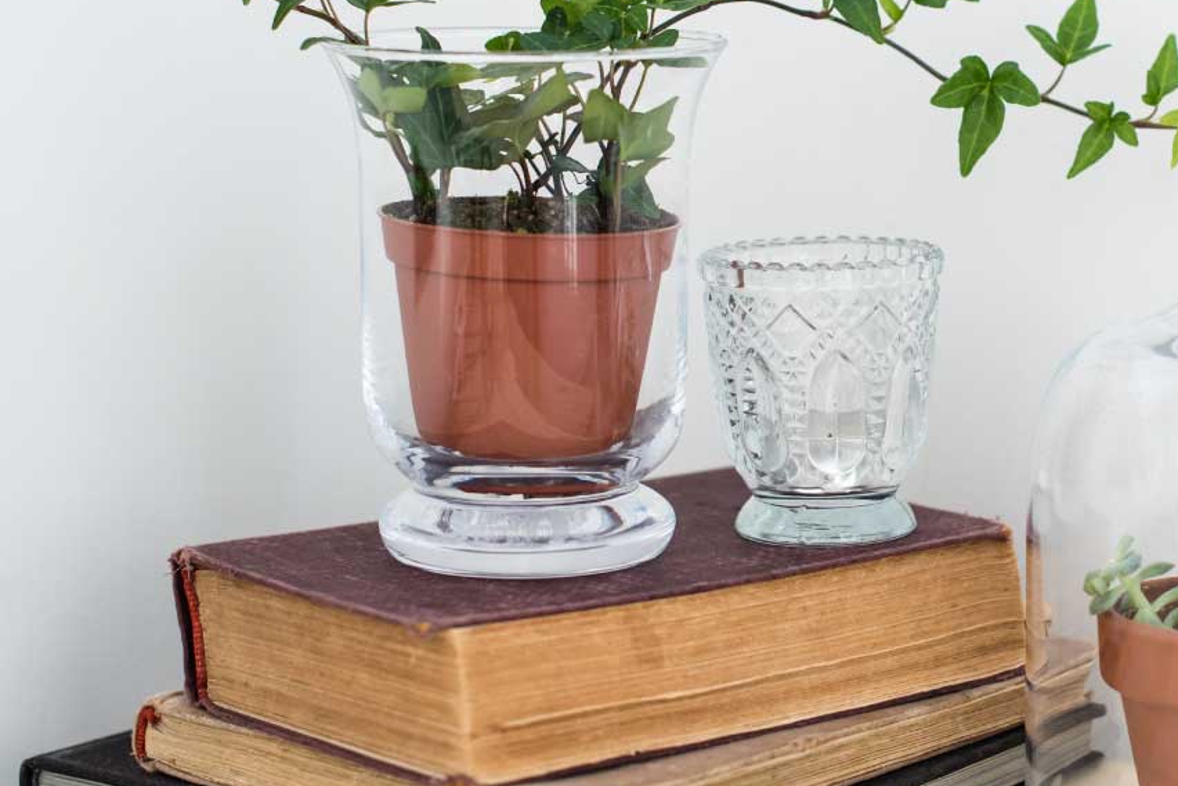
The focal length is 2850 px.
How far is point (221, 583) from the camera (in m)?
0.80
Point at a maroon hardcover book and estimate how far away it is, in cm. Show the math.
Pixel: (656, 645)
Edges: (183, 651), (1016, 613)
Span in pixels = √((1016 − 183)² + (651 − 613)²) = 834 px
Actual span ≈ 23.1 cm
Depth = focal length × actual span / span in pixels = 2850 × 23.1 / 834 = 78.9 cm
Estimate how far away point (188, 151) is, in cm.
90.3
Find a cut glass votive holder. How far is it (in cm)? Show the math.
Pixel: (821, 379)
Edges: (821, 237), (824, 543)
Span in pixels = √((824 − 821)² + (543 − 237)²) = 306 px
Actual span ≈ 9.0 cm
Depth = focal length × actual span / span in pixels = 2850 × 9.0 / 306 = 83.8 cm
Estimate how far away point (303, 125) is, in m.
0.95
